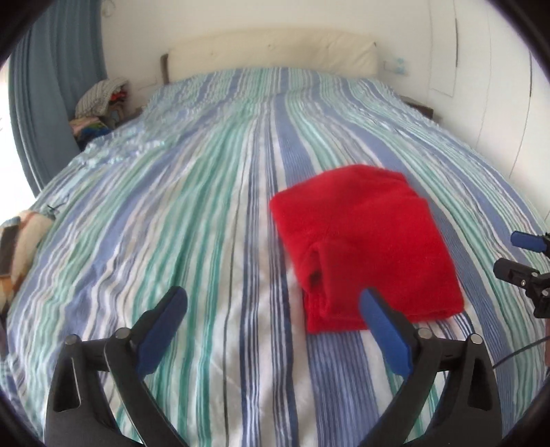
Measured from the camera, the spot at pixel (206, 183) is 34.5 centimetres away.
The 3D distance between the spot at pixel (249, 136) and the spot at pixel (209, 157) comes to 13.6 centimetres.
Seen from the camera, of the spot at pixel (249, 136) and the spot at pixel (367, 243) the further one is the spot at pixel (249, 136).
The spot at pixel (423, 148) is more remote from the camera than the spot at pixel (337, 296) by 26.8 centimetres.
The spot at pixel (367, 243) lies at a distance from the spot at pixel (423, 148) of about 43.7 centimetres.
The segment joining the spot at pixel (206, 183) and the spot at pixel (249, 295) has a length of 22.4 centimetres.
